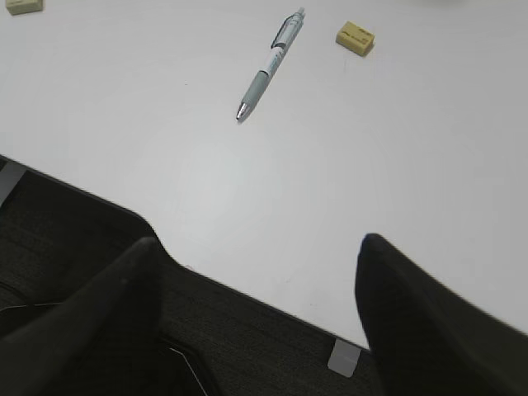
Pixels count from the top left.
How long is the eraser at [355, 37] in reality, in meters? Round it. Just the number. 0.04
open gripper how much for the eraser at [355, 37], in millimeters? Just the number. 25
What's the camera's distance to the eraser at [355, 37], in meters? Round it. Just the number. 0.40
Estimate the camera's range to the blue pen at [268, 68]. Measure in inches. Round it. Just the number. 15
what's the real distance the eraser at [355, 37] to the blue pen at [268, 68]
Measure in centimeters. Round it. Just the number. 9
